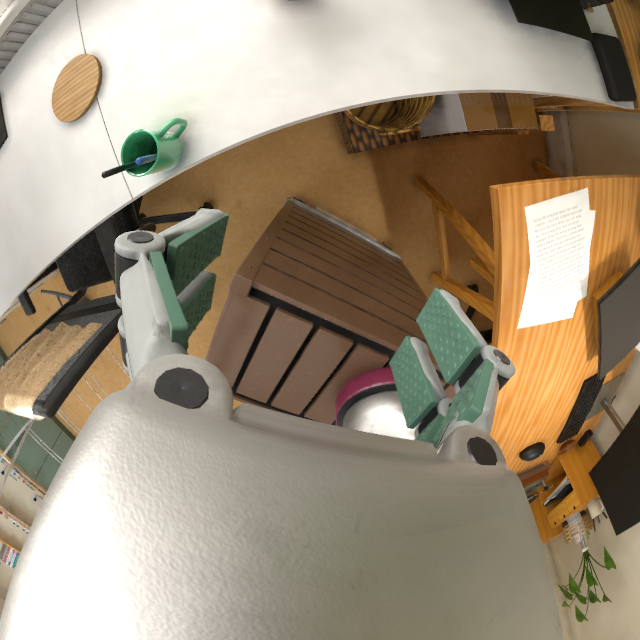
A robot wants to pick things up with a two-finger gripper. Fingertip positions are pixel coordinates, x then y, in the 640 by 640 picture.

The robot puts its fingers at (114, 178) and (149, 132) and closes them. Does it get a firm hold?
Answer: Yes

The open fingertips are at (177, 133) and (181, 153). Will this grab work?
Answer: No

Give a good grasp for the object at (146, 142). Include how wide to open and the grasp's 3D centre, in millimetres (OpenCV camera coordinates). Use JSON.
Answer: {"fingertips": [[115, 130], [124, 186]], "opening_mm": 90, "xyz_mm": [-284, -229, 286]}

